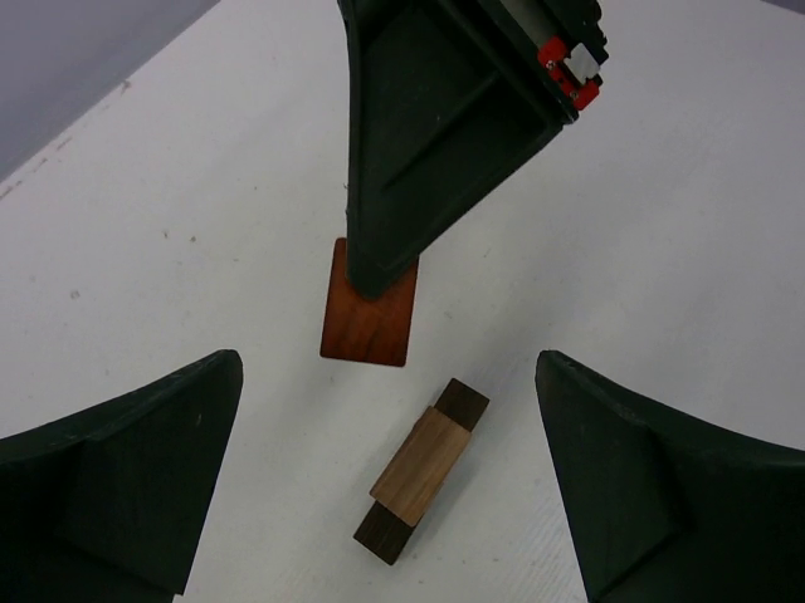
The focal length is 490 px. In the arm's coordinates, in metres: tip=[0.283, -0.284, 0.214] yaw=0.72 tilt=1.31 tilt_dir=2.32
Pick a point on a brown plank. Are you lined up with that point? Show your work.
Brown plank: at (365, 329)
Where the gripper would land if it went straight down: (422, 465)
Gap right in the picture ≈ -0.012 m
Gap up in the picture ≈ 0.030 m
Picture right, in the arm's axes = (cos(yaw), sin(yaw)) = (cos(0.72), sin(0.72)) = (0.752, 0.659)
Picture up, in the arm's axes = (-sin(yaw), cos(yaw)) = (-0.659, 0.752)
Move = gap right · picture right + gap up · picture up = -0.012 · (0.752, 0.659) + 0.030 · (-0.659, 0.752) = (-0.029, 0.015) m
New position = tip + move = (0.283, -0.284) + (-0.029, 0.015) = (0.254, -0.269) m
Length of the move = √((-0.029)² + 0.015²) = 0.033 m
Lined up (within 0.02 m)? 0.033 ≥ 0.02, so no
